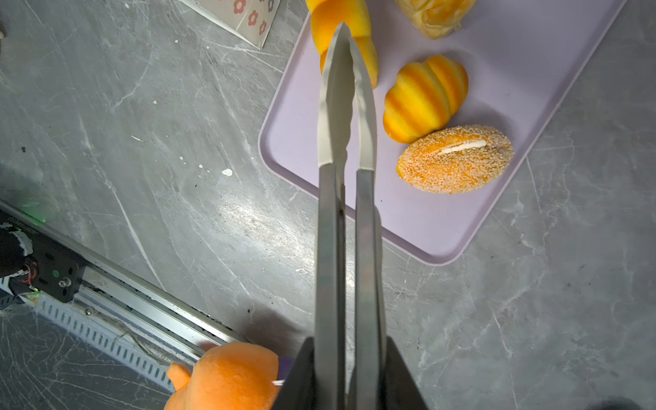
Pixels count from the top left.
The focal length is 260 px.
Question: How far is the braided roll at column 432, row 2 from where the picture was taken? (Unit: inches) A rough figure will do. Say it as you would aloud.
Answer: Nine inches.

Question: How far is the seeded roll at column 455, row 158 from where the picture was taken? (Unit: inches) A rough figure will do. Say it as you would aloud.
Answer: Nine inches.

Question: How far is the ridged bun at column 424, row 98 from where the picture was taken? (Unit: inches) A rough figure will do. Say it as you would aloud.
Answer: Nine inches.

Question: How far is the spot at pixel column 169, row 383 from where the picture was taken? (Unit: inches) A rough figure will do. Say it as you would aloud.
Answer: Sixteen inches.

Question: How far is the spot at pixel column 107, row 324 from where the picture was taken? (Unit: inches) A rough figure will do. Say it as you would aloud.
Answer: Sixteen inches.

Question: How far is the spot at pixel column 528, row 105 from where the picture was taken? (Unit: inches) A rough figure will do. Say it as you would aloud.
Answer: Ten inches.

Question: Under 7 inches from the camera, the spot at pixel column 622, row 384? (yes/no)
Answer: No.

